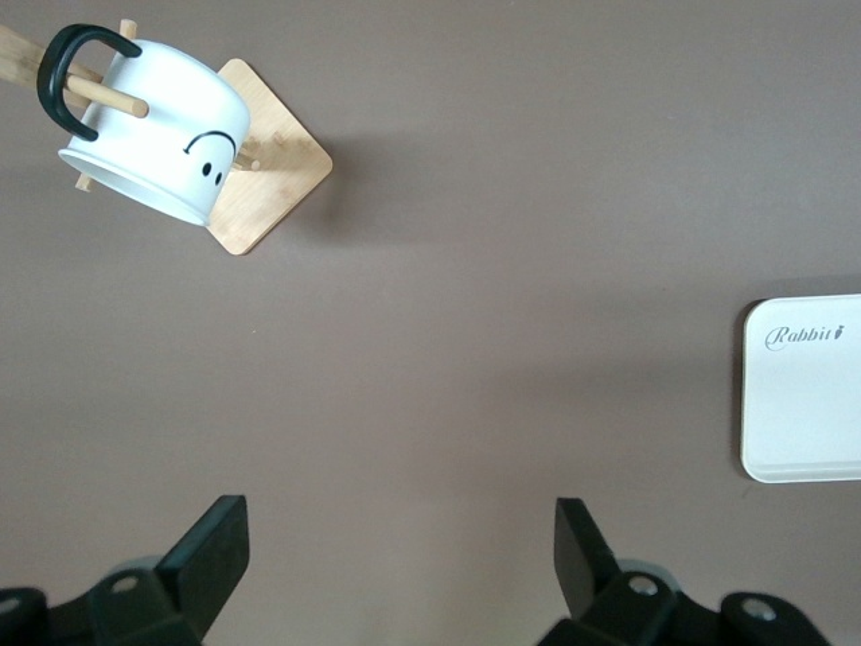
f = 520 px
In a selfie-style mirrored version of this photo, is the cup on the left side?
no
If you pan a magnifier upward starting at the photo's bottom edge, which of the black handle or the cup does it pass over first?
the cup
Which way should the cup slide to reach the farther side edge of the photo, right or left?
right
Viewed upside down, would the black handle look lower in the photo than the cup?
yes
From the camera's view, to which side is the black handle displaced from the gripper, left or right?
left
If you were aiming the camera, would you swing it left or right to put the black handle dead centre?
left
